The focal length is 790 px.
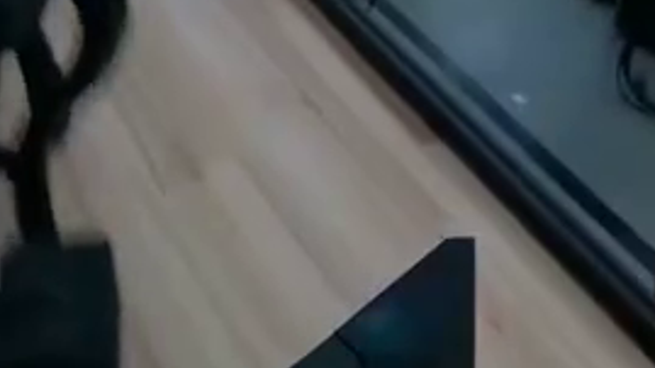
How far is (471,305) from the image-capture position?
3.48 inches

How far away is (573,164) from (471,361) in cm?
193.1

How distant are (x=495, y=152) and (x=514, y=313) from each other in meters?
0.122

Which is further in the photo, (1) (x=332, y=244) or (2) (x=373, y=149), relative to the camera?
(2) (x=373, y=149)

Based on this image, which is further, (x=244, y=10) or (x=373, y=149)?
(x=244, y=10)

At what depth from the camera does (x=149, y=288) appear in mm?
405

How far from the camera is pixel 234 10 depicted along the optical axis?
2.027 feet

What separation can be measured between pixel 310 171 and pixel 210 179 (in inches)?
2.28

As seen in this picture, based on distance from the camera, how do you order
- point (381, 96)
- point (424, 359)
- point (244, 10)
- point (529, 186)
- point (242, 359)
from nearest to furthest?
point (424, 359), point (242, 359), point (529, 186), point (381, 96), point (244, 10)

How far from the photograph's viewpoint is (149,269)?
414 mm

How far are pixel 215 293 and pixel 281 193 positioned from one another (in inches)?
3.28

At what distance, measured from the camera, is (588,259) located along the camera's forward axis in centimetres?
44.4

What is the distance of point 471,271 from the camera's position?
94mm

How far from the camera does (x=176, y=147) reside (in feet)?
1.601

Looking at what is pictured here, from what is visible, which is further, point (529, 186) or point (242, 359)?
point (529, 186)

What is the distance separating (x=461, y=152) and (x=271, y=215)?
0.140 meters

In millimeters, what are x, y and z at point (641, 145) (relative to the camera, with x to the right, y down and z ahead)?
(858, -104, 2046)

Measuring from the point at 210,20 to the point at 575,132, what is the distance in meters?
1.619

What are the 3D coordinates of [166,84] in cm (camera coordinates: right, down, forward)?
(-10.0, -6.5, 53.4)

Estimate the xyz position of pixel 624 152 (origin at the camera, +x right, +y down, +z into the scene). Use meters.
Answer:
(0.790, -0.082, 2.002)

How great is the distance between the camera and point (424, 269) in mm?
93

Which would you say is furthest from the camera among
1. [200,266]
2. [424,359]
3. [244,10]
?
[244,10]

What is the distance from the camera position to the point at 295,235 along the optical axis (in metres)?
0.447
